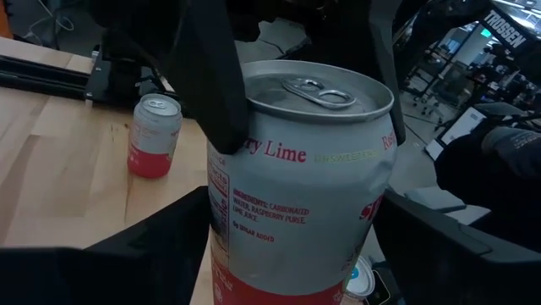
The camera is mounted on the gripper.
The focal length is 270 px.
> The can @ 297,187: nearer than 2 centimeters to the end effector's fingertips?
No.
